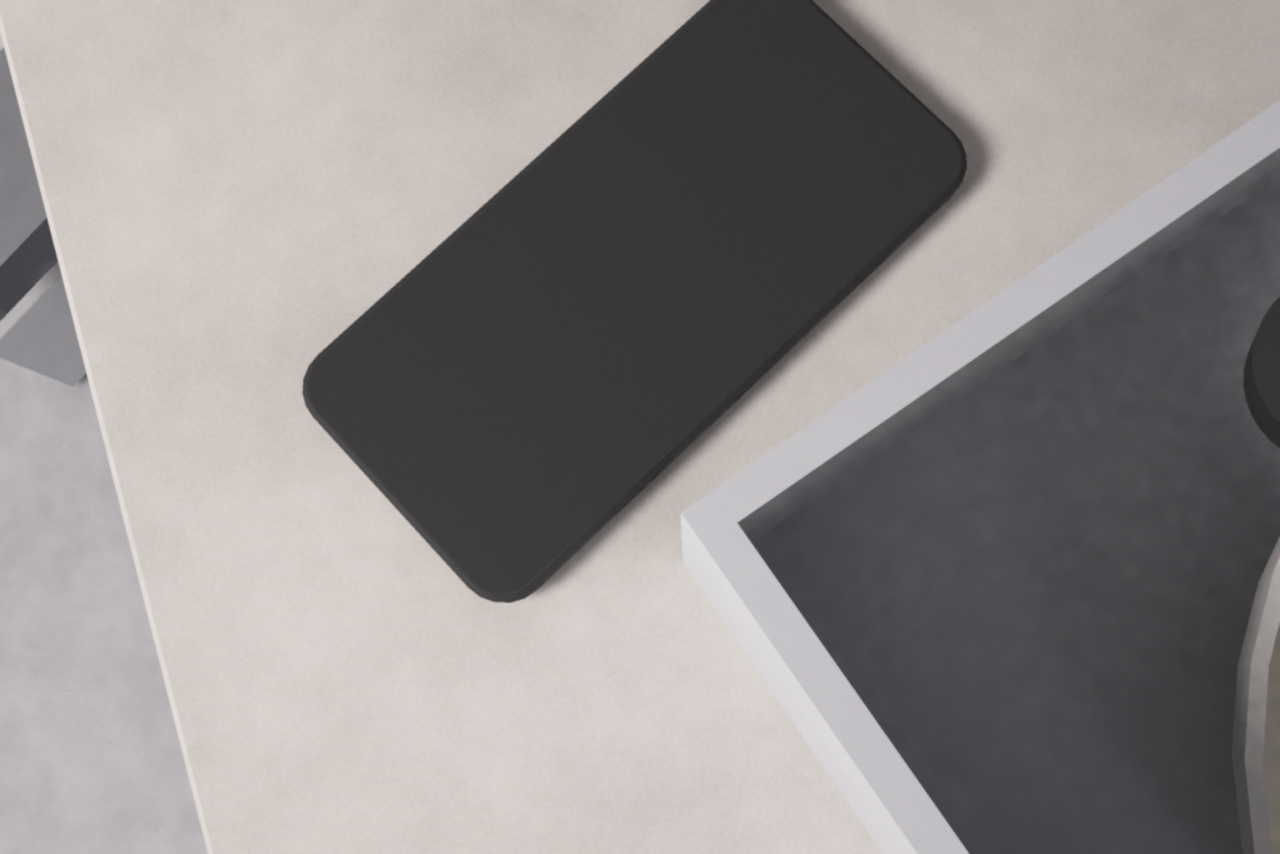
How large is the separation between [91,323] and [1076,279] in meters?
0.234

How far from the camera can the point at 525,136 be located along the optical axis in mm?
299

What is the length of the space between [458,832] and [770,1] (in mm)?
210

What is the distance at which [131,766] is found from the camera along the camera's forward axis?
1166 mm

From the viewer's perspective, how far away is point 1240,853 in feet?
0.859

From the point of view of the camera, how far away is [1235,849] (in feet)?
0.859

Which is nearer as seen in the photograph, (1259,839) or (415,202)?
(1259,839)

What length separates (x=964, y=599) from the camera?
273 millimetres

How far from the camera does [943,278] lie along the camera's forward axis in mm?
289

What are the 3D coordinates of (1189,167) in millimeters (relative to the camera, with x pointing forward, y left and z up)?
(167, -76, 36)

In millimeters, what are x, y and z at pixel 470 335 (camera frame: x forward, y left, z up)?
(282, 40, 22)

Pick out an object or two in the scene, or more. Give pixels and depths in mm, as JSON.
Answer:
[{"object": "phone", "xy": [631, 286], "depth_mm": 283}]

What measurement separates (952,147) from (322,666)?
192mm

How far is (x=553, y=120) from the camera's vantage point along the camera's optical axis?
29.9 cm

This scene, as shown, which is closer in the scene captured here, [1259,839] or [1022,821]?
[1259,839]

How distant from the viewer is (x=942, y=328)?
0.941 feet

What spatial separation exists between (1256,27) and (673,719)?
0.725 ft

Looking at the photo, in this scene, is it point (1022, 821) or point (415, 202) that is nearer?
point (1022, 821)
